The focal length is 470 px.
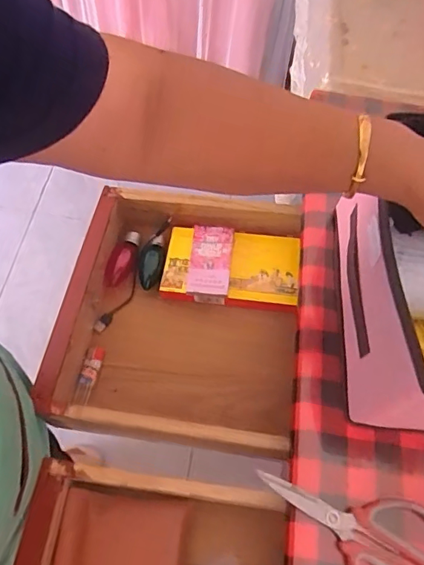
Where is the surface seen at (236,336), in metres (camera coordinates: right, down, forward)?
(0.032, 0.068, 0.613)

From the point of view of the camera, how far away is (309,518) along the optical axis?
1.341 feet

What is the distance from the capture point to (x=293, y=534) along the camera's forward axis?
40.6 cm

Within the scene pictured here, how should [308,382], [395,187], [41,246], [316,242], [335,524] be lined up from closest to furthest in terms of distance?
[395,187], [335,524], [308,382], [316,242], [41,246]

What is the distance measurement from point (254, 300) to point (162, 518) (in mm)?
265

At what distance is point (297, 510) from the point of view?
1.346 feet

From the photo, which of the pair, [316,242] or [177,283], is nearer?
[316,242]

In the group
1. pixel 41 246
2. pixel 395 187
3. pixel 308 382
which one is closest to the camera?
pixel 395 187

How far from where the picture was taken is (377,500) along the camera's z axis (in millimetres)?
419

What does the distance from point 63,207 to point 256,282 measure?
979mm

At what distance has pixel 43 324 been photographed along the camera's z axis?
1.305 meters

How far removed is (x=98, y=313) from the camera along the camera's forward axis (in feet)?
2.061

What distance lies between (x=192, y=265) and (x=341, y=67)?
0.421 m

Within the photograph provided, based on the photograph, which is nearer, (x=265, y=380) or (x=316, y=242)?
(x=316, y=242)

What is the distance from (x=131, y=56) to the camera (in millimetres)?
274

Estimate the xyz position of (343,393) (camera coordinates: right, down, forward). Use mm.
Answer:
(123, 103, 451)

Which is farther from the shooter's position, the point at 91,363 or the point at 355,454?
the point at 91,363

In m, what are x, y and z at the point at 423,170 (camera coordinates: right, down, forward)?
(0.142, -0.076, 0.310)

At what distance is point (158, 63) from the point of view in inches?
10.98

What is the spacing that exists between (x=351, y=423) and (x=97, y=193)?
1.145 meters

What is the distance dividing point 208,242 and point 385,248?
12.47 inches

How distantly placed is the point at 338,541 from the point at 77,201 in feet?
4.023

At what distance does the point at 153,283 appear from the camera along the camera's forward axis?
64.3 centimetres
